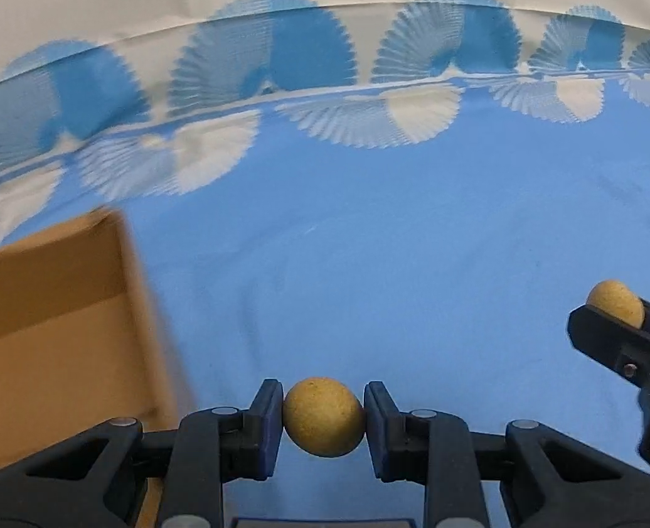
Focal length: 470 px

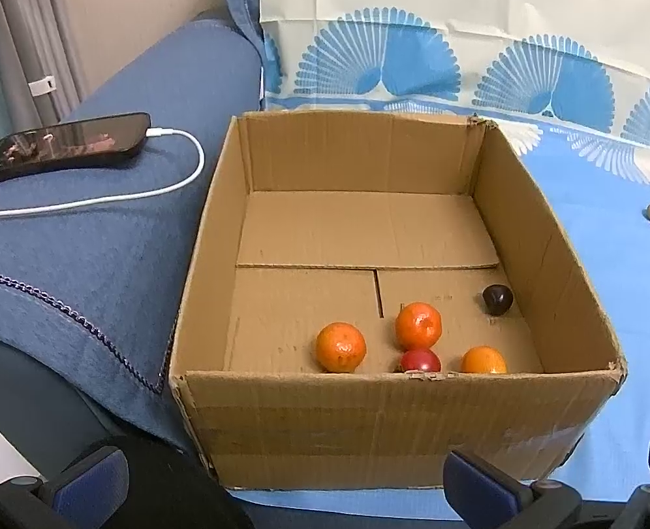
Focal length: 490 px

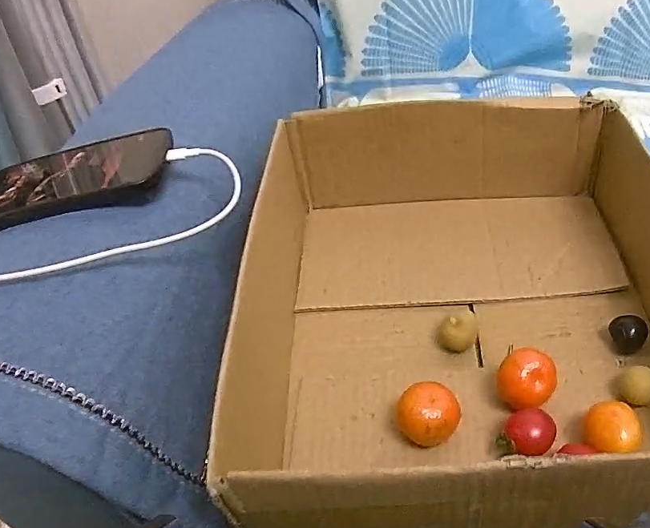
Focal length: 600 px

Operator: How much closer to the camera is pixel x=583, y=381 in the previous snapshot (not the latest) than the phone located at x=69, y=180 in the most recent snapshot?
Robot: 14.2 cm.
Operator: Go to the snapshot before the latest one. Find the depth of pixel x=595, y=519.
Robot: 7.3 cm.
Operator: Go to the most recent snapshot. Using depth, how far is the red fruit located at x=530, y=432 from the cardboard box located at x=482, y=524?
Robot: 8.5 cm.
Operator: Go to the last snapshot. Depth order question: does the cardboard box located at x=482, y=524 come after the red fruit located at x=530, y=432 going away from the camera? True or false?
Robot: False.
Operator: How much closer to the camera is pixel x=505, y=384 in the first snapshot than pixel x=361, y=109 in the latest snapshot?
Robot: 11.1 cm.
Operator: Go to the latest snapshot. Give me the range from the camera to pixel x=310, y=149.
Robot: 51.9 cm.
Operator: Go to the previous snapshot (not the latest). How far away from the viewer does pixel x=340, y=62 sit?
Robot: 75.9 cm.
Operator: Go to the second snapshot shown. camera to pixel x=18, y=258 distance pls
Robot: 28.7 cm.
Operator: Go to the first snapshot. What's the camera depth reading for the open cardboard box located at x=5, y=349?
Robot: 37.8 cm.
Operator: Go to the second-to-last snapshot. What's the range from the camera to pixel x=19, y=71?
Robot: 71.7 cm.
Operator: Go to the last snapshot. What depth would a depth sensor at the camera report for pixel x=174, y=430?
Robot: 33.1 cm.
